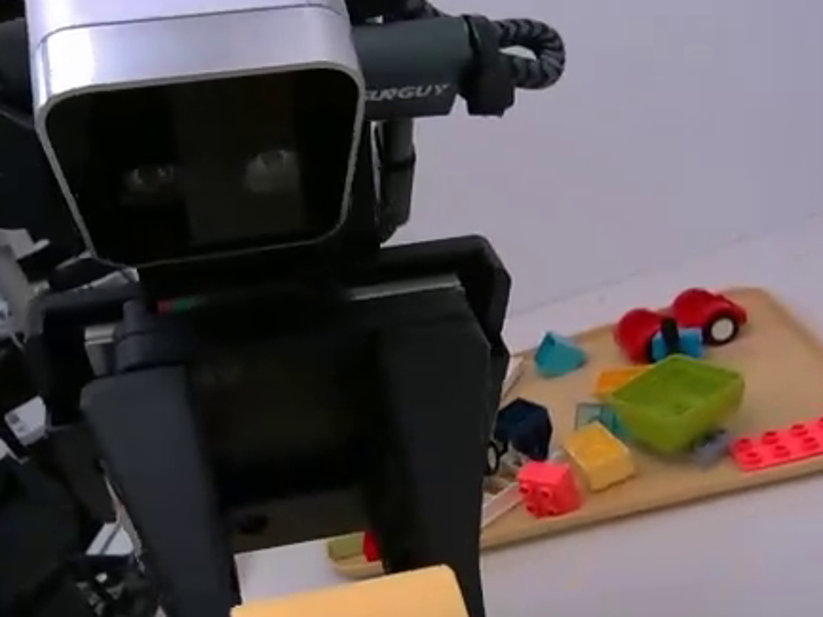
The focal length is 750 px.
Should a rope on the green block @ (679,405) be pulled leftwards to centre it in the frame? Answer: Yes.
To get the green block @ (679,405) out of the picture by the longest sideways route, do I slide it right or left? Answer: Left.
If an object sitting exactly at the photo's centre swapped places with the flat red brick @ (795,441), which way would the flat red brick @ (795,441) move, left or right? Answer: Left.
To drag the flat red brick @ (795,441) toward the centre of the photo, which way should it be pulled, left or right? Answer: Left.
